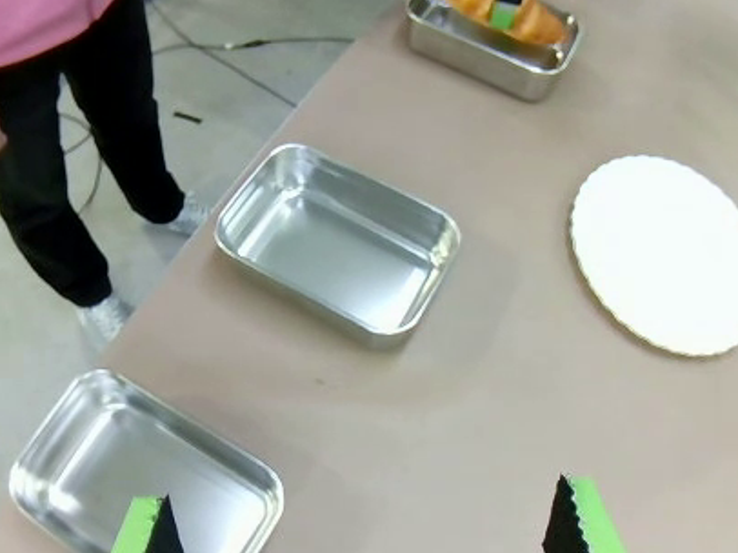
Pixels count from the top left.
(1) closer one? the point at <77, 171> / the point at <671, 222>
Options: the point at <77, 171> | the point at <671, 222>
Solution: the point at <671, 222>
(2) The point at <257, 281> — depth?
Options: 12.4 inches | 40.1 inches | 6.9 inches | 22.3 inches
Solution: 22.3 inches
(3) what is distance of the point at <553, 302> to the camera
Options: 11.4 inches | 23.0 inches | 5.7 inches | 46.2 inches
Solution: 23.0 inches
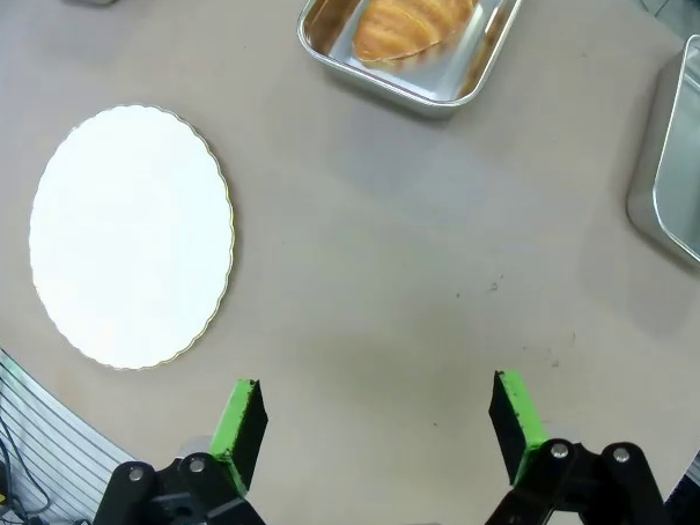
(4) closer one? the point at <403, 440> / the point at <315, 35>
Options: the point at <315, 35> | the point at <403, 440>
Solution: the point at <315, 35>
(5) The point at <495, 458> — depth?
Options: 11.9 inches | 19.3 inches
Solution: 11.9 inches
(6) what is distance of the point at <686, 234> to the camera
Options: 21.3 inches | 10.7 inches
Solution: 10.7 inches
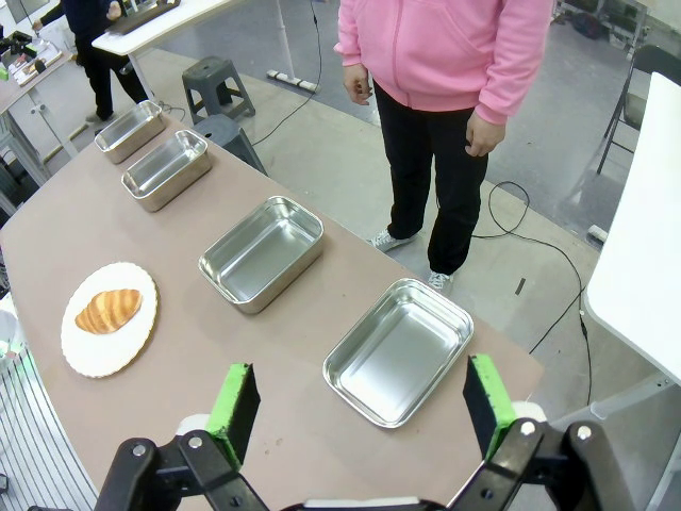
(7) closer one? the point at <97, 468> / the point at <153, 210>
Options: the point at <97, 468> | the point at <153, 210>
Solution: the point at <97, 468>
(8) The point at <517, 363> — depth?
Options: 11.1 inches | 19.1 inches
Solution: 19.1 inches
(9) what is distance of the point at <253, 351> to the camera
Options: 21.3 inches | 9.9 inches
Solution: 21.3 inches
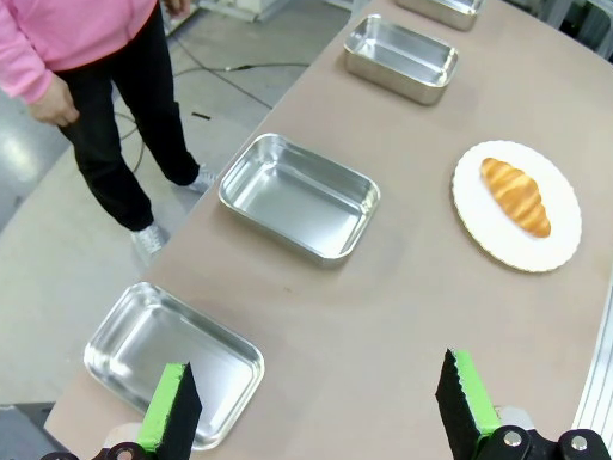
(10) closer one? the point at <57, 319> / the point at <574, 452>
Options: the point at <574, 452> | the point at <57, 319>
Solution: the point at <574, 452>
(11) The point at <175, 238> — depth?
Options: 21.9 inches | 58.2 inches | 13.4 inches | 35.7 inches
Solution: 21.9 inches
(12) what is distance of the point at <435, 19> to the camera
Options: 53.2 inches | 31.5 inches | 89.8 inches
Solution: 31.5 inches
